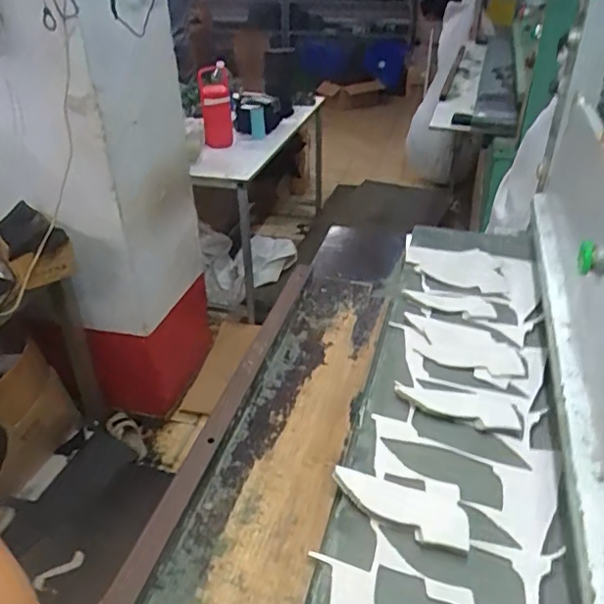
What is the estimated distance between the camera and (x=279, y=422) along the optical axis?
73.7 centimetres

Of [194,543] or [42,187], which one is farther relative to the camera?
[42,187]

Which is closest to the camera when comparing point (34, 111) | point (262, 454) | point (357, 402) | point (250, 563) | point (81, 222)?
point (250, 563)

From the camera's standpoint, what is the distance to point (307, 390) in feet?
2.576

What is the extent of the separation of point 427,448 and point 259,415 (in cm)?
22.5

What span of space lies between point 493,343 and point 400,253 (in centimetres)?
37.6

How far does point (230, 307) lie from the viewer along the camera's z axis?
2938 mm

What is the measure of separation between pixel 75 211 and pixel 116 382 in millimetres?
703

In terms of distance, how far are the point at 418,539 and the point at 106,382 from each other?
181.2cm

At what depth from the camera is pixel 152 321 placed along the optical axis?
1.948 m

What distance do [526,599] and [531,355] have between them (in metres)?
0.385

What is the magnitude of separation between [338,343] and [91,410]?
1584 mm

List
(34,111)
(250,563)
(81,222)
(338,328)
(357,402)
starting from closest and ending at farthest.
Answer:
(250,563), (357,402), (338,328), (34,111), (81,222)

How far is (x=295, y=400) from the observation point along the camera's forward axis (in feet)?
2.522

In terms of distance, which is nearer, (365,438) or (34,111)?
(365,438)

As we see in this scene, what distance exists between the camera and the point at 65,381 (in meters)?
2.133

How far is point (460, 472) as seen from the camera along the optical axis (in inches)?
25.71

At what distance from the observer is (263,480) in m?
0.661

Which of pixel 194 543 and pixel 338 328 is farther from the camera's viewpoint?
pixel 338 328

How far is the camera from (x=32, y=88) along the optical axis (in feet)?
5.131

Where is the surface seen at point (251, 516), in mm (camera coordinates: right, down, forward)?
(-56, 237, 615)

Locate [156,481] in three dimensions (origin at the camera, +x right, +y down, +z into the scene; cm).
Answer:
(-52.7, 65.1, 201.7)

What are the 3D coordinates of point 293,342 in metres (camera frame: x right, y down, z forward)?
(-0.013, 0.064, 0.880)
